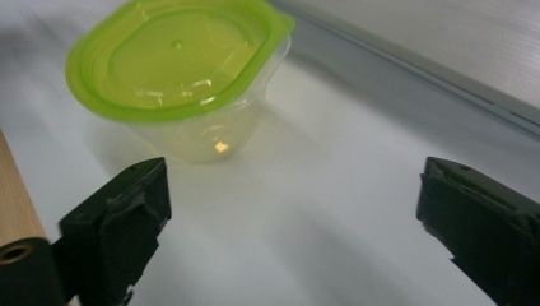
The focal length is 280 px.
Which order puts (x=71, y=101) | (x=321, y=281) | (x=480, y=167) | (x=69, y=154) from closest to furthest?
(x=321, y=281) < (x=480, y=167) < (x=69, y=154) < (x=71, y=101)

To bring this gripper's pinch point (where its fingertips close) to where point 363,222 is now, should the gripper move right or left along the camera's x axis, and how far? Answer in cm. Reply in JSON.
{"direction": "right", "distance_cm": 4.1}

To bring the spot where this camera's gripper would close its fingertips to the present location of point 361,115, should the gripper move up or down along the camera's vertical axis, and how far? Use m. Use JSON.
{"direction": "up", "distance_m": 0.031}

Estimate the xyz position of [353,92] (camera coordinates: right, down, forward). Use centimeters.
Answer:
(5.9, -4.2, 19.3)

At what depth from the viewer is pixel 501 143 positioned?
0.161 metres

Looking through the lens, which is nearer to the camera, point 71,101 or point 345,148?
point 345,148

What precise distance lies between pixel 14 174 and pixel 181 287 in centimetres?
15.1

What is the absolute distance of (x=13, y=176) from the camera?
0.625ft

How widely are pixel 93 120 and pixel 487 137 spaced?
26.3cm

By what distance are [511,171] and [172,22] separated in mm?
208

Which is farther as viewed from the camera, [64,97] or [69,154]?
[64,97]

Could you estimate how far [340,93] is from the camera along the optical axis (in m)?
0.194

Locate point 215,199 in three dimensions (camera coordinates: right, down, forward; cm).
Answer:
(-3.1, 2.7, 16.1)

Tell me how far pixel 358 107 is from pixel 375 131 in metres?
0.022

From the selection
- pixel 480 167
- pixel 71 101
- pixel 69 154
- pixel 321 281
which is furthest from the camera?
pixel 71 101

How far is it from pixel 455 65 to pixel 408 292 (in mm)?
141

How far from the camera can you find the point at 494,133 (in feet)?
0.543

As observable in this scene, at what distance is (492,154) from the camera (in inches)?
6.24

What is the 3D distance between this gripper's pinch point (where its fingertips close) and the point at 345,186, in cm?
5.8

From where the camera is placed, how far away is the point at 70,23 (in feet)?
0.898

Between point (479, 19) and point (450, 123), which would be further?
point (479, 19)

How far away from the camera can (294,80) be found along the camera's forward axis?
0.670 feet

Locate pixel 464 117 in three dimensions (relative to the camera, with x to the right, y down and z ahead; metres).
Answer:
(0.123, -0.022, 0.173)

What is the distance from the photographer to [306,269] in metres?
0.137

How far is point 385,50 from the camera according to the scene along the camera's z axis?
0.654 ft

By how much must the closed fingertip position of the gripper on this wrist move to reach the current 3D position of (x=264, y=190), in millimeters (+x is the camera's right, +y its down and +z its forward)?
(-12, 15, 48)

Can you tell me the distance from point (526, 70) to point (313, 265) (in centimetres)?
17.5
